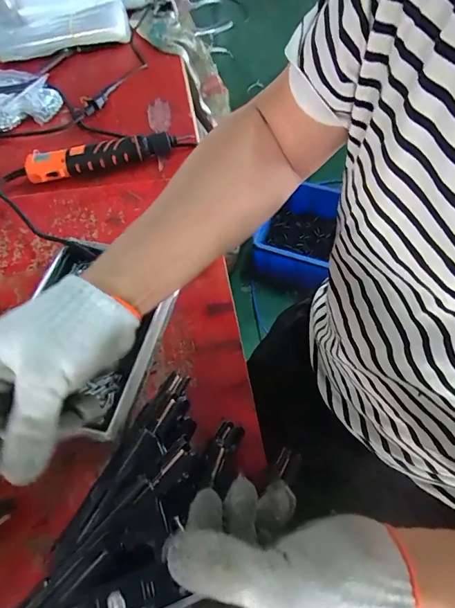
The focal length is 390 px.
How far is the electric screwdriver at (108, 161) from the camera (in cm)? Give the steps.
Edge pixels: (24, 170), (177, 145)
Actual span across the view ≈ 25.1 cm
Span in pixels = √((177 − 24)² + (170 − 145)²) = 155 px
Depth = focal length × actual span / span in pixels = 390 × 25.1 / 155 = 63.2 cm
